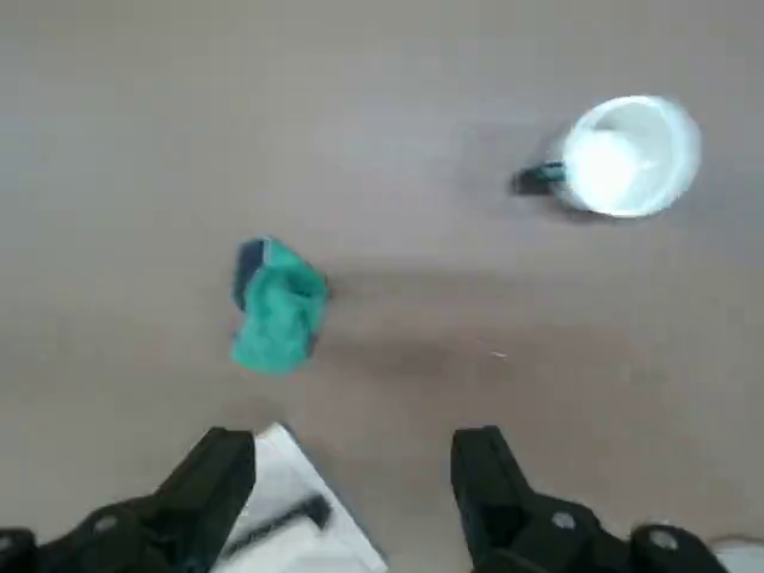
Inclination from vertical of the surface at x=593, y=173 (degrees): 89
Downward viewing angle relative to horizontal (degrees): 79
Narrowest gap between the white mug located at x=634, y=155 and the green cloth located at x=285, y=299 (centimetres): 22
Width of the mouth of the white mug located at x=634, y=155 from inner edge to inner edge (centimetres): 9
